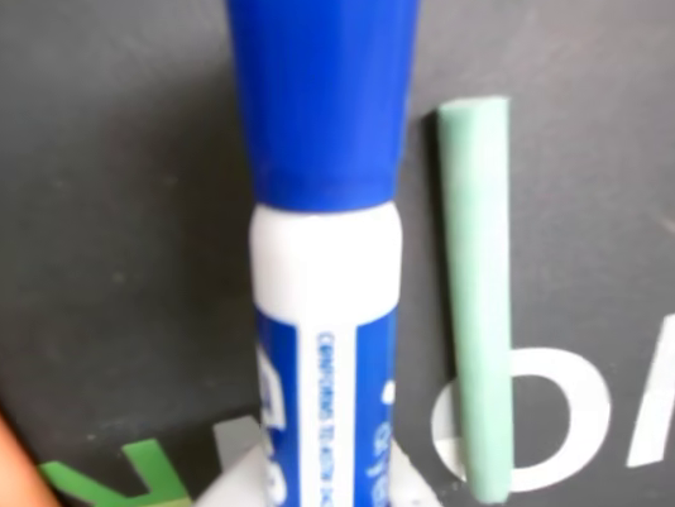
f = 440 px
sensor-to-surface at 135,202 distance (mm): 74
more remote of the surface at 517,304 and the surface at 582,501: surface at 582,501
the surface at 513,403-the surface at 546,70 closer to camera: surface at 546,70
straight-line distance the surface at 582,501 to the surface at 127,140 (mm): 125
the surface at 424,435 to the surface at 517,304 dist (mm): 36
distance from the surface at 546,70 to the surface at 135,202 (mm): 69
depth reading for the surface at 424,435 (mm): 97
